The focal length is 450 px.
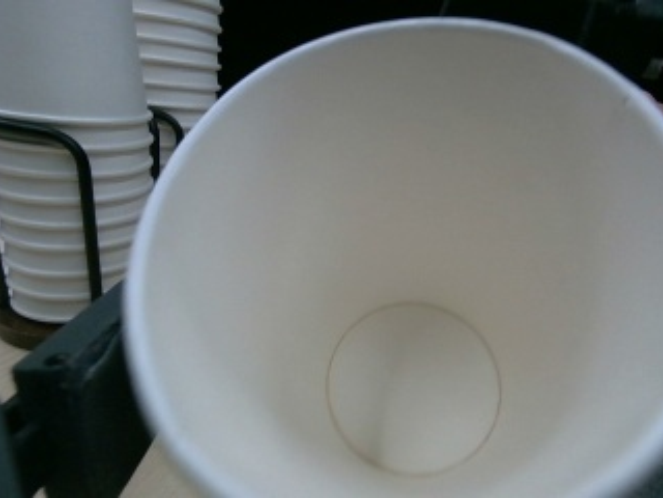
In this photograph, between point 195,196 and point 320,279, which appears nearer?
point 195,196

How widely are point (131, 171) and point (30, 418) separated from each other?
0.746 feet

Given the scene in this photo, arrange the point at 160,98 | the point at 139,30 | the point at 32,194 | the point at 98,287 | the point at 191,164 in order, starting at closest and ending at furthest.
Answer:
1. the point at 191,164
2. the point at 32,194
3. the point at 98,287
4. the point at 139,30
5. the point at 160,98

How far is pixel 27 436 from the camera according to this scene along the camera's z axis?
62 mm

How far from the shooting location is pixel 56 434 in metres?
0.064

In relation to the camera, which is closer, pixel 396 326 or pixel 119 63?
pixel 396 326

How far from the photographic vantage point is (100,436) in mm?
66

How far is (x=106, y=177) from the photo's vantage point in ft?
0.833

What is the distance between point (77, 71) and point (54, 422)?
0.745ft

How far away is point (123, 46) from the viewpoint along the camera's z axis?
0.824ft

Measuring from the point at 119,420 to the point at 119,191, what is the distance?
0.221m

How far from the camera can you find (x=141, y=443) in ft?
0.250

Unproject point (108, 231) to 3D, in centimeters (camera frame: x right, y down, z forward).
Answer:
(-12.8, -1.0, 26.4)

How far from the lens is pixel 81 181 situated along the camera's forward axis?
9.49 inches

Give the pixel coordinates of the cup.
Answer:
(421, 258)

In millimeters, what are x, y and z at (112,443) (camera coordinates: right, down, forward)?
(-33, 29, 69)

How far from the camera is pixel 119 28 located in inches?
9.73

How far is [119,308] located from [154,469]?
16.4 centimetres
